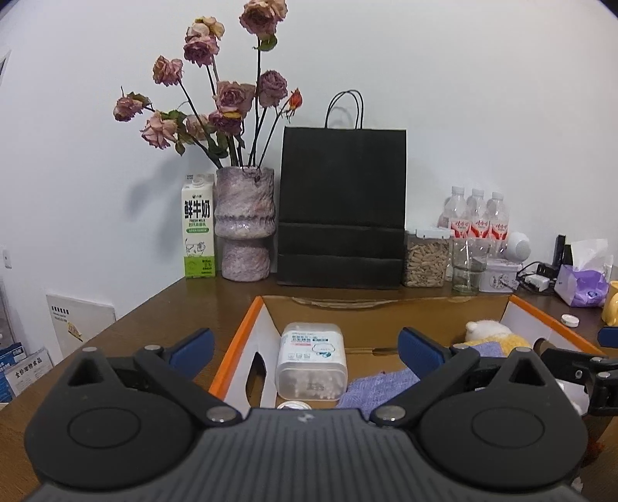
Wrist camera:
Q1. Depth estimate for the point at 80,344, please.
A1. 82.1 centimetres

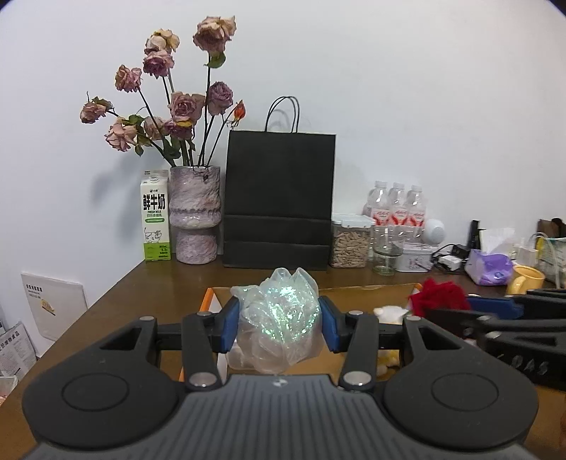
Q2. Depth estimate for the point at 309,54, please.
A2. 61.6 centimetres

